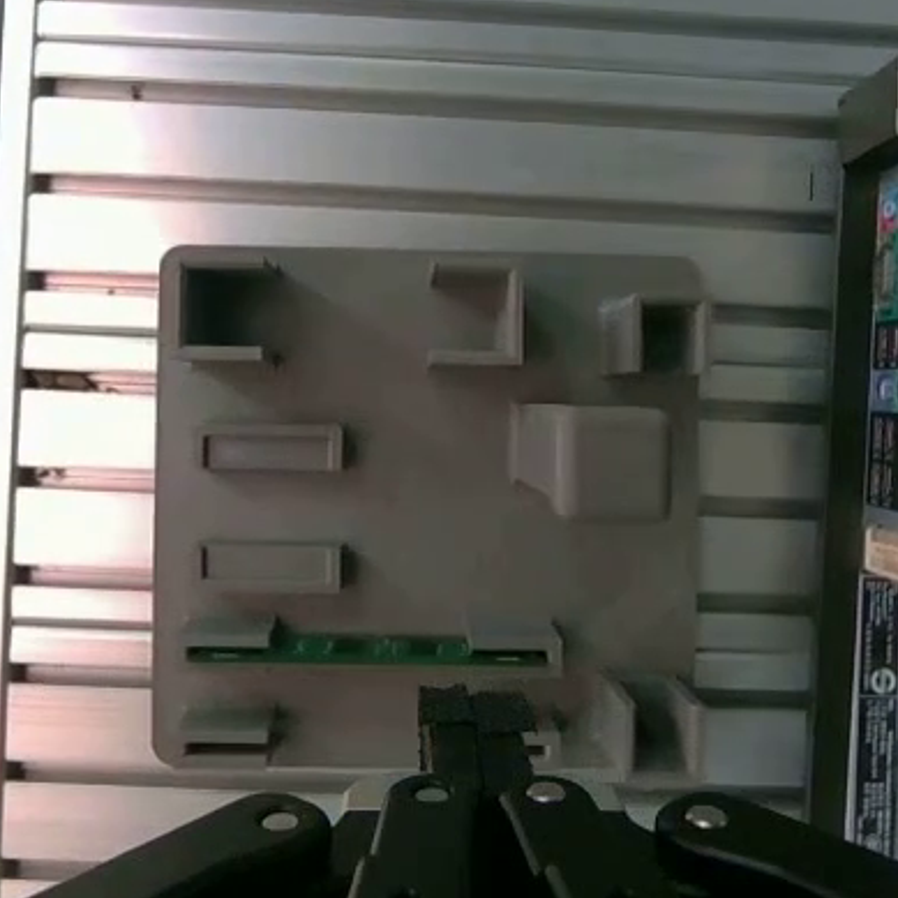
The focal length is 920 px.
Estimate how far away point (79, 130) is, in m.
0.371
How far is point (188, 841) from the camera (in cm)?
10.4
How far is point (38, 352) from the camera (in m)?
0.369
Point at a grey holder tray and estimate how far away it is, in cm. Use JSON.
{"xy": [430, 458], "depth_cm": 36.5}
